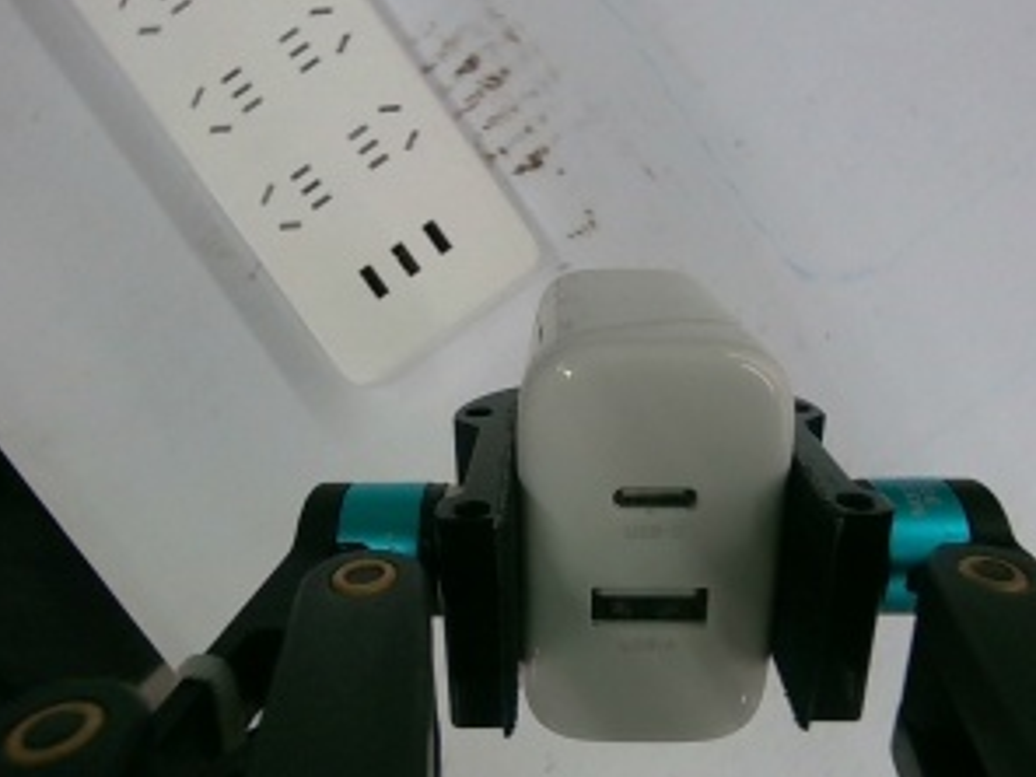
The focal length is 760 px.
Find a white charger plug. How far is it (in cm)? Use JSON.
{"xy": [659, 404], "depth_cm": 8.2}
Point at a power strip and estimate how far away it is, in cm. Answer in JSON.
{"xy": [278, 78], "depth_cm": 27.0}
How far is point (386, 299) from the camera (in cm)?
27.6
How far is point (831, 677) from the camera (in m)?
0.083
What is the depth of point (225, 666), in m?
0.068
